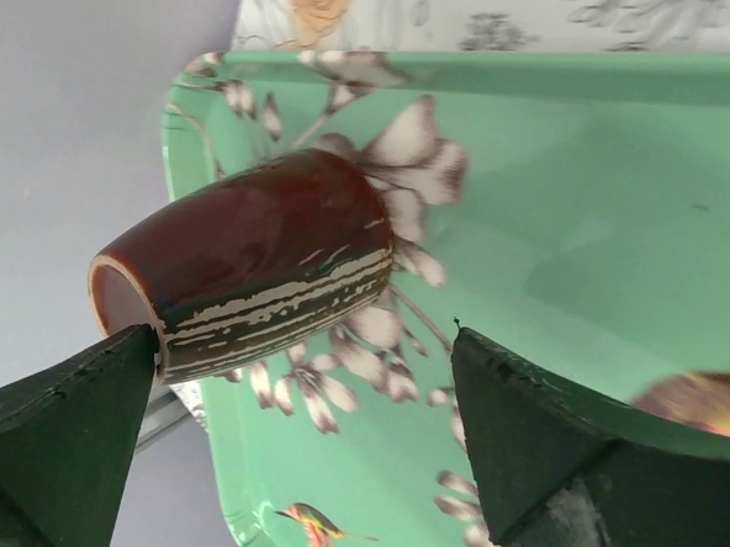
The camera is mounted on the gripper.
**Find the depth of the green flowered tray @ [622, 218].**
In this image, the depth of the green flowered tray @ [622, 218] is roughly 142 mm.

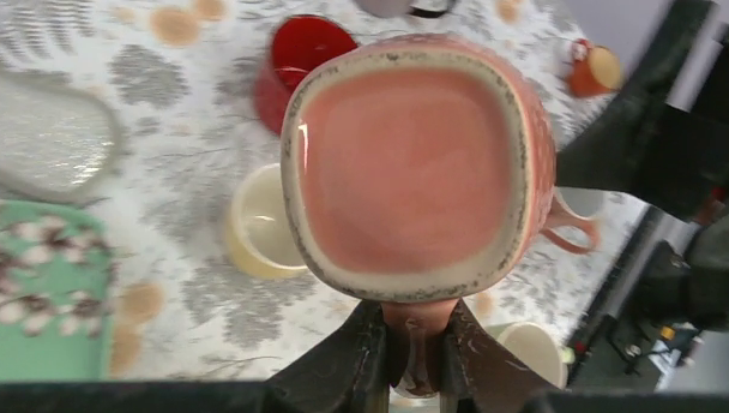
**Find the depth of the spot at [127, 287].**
In this image, the depth of the spot at [127, 287] is roughly 423 mm.

